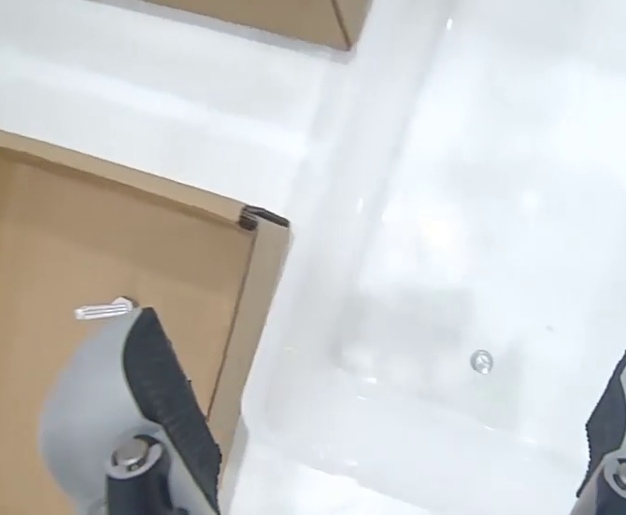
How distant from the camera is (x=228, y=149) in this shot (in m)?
0.285

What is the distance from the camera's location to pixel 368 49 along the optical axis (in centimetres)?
26.6

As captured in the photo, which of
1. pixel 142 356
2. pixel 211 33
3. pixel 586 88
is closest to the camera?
pixel 142 356

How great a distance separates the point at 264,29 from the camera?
0.277 m

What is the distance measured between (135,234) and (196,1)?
0.135 m

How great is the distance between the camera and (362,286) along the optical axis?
26.0cm

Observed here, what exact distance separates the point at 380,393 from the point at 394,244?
0.087 metres

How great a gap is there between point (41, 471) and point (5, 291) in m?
0.123

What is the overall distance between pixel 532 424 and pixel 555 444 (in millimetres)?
18

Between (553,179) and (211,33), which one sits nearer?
(553,179)

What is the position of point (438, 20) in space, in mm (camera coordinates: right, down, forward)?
(69, -131, 257)

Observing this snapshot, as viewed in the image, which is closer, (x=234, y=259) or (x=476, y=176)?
(x=476, y=176)

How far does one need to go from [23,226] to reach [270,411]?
23.1 centimetres

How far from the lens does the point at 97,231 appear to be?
30.0cm

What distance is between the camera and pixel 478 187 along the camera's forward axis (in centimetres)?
24.6

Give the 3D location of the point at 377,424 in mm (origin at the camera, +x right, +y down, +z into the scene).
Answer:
(37, 98, 251)

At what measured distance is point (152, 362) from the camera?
10.5 centimetres

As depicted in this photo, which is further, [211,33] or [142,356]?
[211,33]

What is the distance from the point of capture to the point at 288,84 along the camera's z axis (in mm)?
277

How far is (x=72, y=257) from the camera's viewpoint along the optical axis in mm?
305

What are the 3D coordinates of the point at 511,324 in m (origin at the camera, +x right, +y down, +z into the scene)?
(0.112, 0.036, 0.237)

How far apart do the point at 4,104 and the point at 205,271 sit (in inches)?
6.97

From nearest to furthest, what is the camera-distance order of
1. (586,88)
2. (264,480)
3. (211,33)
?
1. (586,88)
2. (264,480)
3. (211,33)
